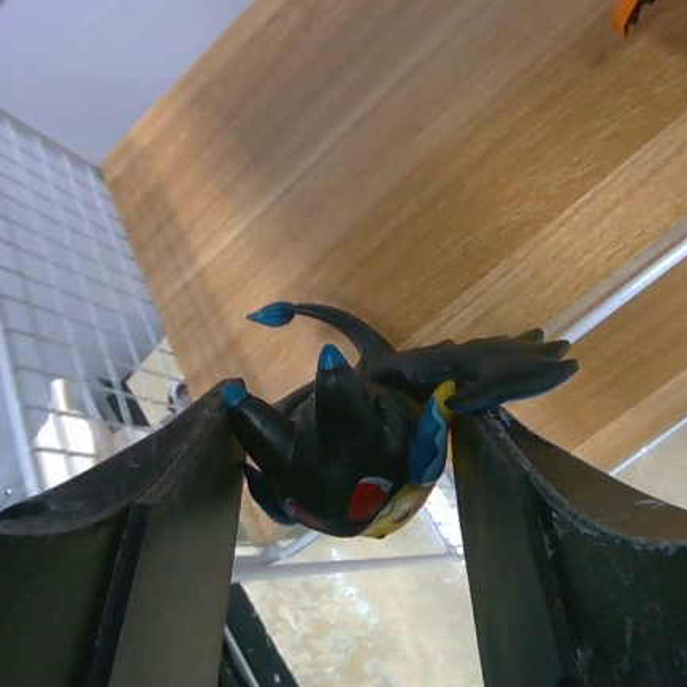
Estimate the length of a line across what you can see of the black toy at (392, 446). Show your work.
Actual span ≈ 3.9 cm
Opposite edges: (382, 537), (403, 351)
Span in pixels = √((403 - 382)² + (537 - 351)²) = 187 px
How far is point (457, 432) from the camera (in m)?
0.12
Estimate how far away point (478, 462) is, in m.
0.10
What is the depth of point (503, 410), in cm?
11.6
